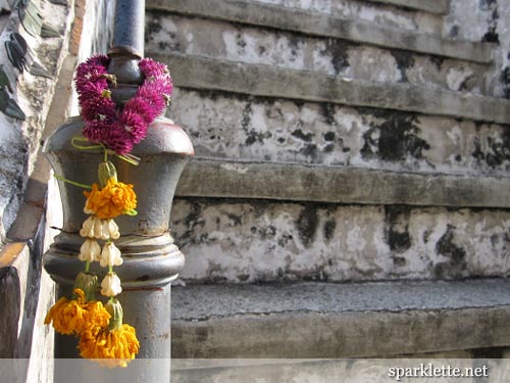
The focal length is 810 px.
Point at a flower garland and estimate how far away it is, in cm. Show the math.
Location: (106, 205)
Edges: (94, 358), (140, 61)
Size in pixels = sqrt((140 - 94)^2 + (358 - 61)^2) = 301 px
Real size ≈ 27.7 cm
Depth = focal length * real size / size in pixels = 810 * 27.7 / 301 = 74.5 cm
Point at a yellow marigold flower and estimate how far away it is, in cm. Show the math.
Location: (78, 315)
Edges: (46, 316), (109, 315)
Size in pixels = sqrt((109 - 46)^2 + (316 - 315)^2) = 63 px
Real size ≈ 5.7 cm
Depth = focal length * real size / size in pixels = 810 * 5.7 / 63 = 73.3 cm
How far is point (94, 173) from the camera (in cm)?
76.9
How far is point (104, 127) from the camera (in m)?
0.754
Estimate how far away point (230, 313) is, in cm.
109.9
